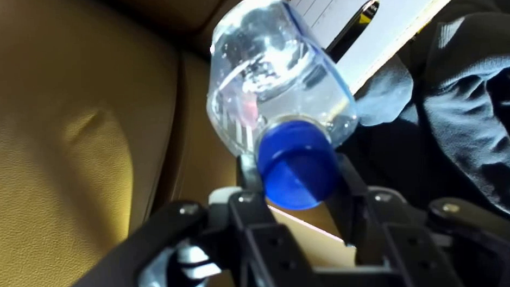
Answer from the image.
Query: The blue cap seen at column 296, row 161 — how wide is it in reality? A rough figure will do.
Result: Just about 3 cm.
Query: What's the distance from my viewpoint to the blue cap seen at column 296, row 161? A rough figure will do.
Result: 15 cm, roughly.
